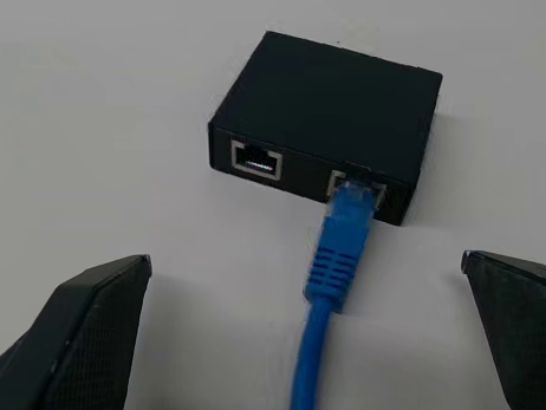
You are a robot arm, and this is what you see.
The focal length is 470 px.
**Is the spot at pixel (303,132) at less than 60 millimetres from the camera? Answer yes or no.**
no

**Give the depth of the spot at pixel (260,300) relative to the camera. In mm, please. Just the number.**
110

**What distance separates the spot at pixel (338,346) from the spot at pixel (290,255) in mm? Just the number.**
26

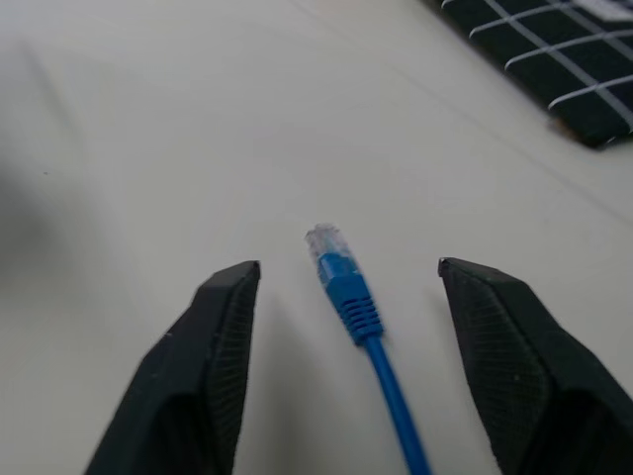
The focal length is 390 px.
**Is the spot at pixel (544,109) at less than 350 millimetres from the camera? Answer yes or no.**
yes

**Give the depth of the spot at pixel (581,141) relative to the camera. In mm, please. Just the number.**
191

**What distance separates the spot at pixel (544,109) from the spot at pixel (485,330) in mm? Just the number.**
183

